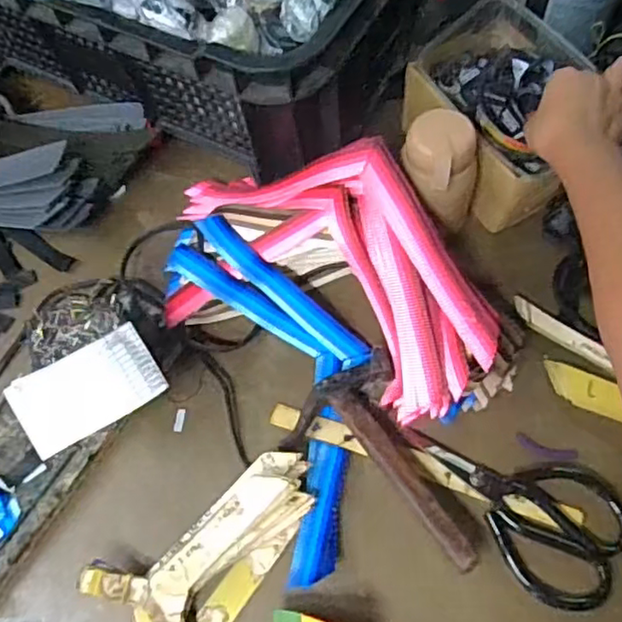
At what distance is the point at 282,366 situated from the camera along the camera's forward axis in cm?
58.0

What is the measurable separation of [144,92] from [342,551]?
48.9 cm

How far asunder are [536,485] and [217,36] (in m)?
0.46

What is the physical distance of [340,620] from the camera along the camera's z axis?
1.628 feet

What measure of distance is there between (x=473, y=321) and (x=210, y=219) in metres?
0.26

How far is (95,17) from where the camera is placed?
552mm

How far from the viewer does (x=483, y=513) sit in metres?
0.52

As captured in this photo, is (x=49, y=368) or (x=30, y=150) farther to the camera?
(x=30, y=150)

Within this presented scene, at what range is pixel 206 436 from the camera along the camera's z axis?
0.56 m

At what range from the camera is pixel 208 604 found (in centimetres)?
50.4

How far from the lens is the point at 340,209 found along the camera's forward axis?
1.750 ft

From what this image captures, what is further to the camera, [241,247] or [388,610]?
[241,247]

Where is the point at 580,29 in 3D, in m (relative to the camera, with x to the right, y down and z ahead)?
(0.278, -0.290, 0.612)

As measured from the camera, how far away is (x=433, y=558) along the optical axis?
0.51m

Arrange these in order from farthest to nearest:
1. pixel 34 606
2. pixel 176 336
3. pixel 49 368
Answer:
pixel 176 336
pixel 34 606
pixel 49 368

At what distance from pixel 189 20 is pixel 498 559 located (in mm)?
517

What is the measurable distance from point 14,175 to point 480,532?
0.54 meters

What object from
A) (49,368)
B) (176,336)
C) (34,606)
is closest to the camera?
(49,368)

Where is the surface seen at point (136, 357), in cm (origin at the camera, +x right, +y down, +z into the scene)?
(-13.5, 3.6, 48.6)

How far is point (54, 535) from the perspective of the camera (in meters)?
0.53

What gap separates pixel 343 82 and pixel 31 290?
397 millimetres

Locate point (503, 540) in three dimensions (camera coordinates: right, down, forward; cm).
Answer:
(15.5, 18.3, 50.8)

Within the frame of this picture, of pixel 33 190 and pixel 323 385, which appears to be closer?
pixel 323 385
